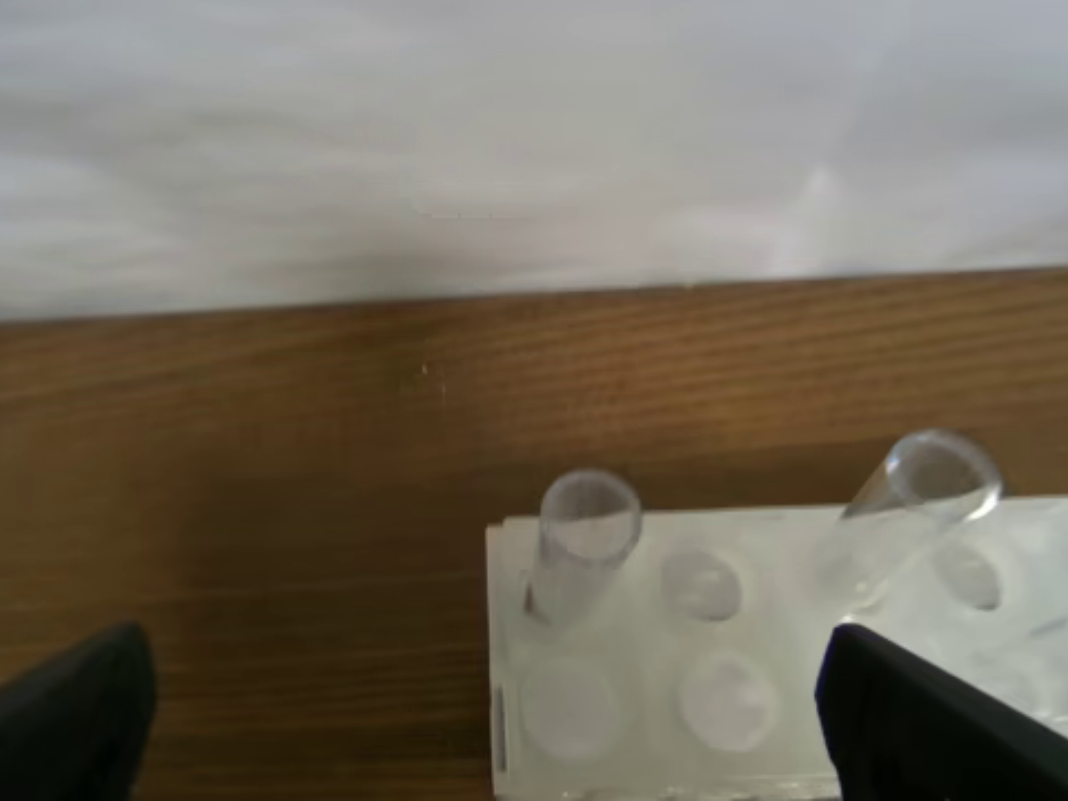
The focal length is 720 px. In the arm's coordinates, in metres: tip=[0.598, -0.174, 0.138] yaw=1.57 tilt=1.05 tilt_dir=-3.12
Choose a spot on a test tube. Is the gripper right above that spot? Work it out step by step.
Test tube: at (577, 570)
Spot straight below the gripper: (491, 735)
Gap right in the image ≈ 0.017 m
Gap up in the image ≈ 0.033 m
Image right, in the arm's axes = (cos(yaw), sin(yaw)) = (cos(1.57), sin(1.57)) = (0.001, 1.000)
Image up, in the arm's axes = (-sin(yaw), cos(yaw)) = (-1.000, 0.001)
Move = gap right * image right + gap up * image up = 0.017 * (0.001, 1.000) + 0.033 * (-1.000, 0.001) = (-0.033, 0.017) m
Target = tip + move = (0.598, -0.174) + (-0.033, 0.017) = (0.565, -0.157) m
Distance to move = sqrt((-0.033)^2 + 0.017^2) = 0.037 m
Lined up (within 0.02 m)? 0.037 >= 0.02, so no
